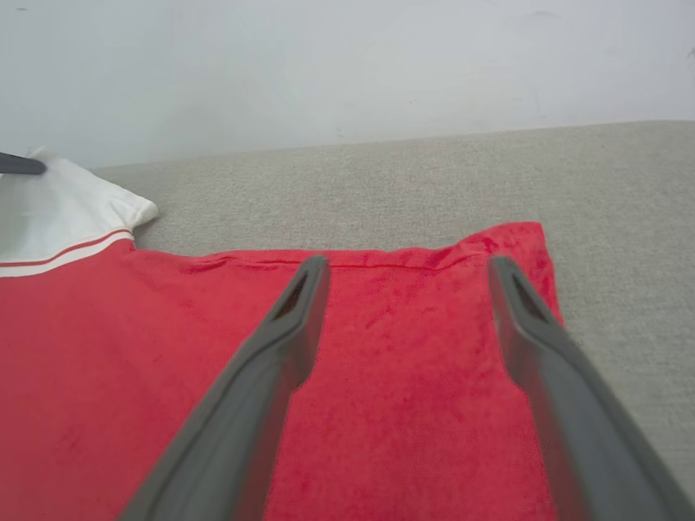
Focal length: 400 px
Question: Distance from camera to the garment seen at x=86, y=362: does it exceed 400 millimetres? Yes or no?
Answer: no

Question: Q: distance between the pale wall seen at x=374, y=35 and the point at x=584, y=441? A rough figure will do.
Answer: 518 millimetres

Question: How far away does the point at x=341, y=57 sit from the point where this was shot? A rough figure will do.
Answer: 502 millimetres

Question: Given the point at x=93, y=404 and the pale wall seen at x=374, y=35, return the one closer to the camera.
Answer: the point at x=93, y=404

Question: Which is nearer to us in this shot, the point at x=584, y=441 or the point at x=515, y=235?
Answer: the point at x=584, y=441

